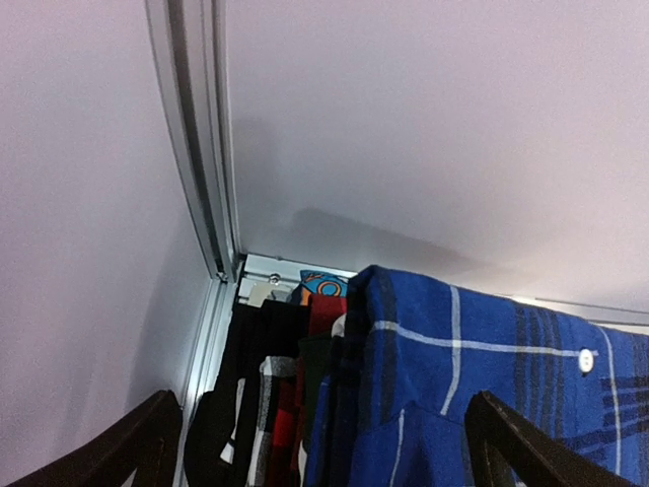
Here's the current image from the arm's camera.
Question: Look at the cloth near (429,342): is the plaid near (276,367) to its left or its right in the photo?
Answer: Left.

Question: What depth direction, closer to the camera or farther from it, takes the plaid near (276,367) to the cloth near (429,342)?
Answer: Closer.

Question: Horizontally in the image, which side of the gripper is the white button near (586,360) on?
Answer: Right.

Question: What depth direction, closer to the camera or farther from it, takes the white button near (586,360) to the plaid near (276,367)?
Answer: Farther.

